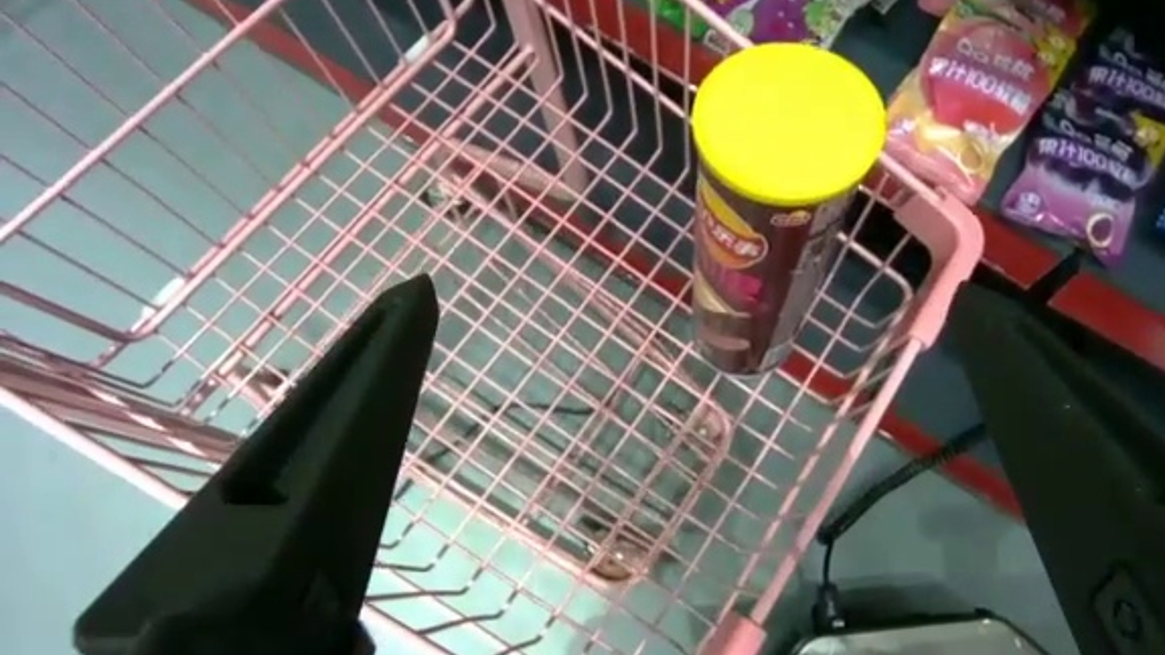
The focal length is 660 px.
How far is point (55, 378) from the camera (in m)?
0.316
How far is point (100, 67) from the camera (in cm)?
121.9
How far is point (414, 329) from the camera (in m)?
0.110
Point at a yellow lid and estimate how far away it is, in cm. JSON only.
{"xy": [791, 114], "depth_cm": 23.6}
